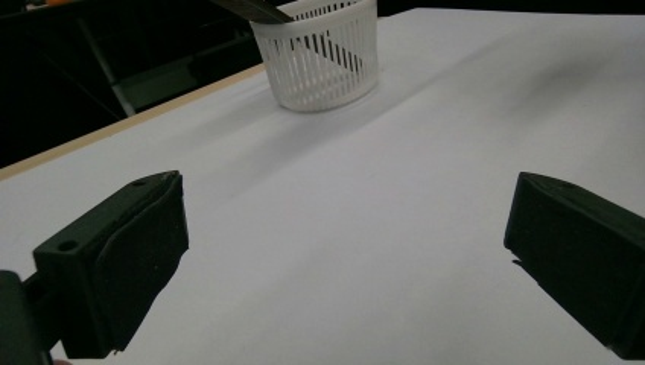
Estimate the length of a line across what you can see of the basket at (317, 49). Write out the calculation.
Real span ≈ 12.3 cm
Edges: (263, 56), (377, 53)
Span in the image = sqrt((377 - 263)^2 + (56 - 53)^2) = 114 px
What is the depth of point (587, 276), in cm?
6.7
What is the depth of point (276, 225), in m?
0.231
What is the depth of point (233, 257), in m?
0.214
